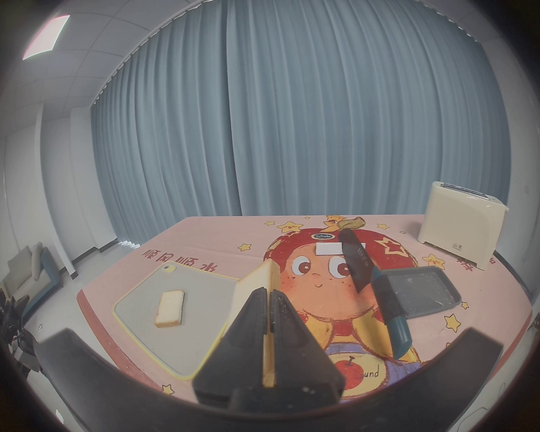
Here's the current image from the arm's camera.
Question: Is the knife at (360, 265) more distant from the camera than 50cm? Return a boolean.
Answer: false

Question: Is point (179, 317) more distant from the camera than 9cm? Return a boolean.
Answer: true

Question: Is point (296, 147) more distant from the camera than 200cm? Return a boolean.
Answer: false

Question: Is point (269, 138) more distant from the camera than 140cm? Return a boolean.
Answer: false

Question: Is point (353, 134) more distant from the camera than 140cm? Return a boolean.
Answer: false

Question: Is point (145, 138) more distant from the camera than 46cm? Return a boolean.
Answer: true

